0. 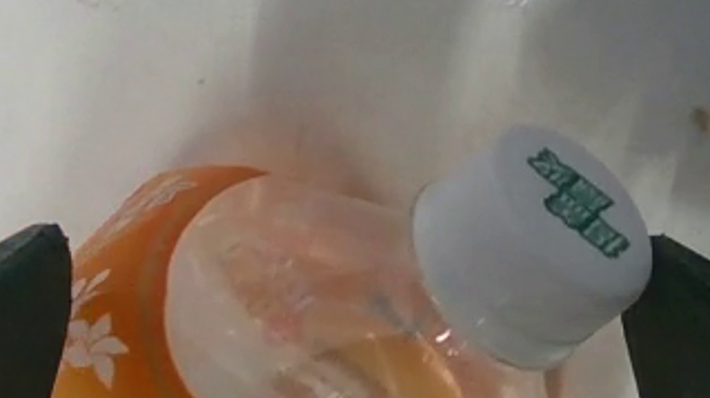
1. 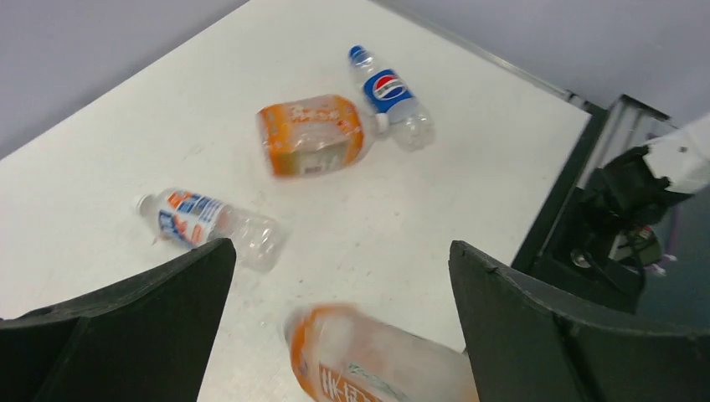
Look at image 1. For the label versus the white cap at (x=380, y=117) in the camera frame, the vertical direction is down.
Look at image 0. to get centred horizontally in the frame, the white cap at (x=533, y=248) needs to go left.
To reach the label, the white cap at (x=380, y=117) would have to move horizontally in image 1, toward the left.
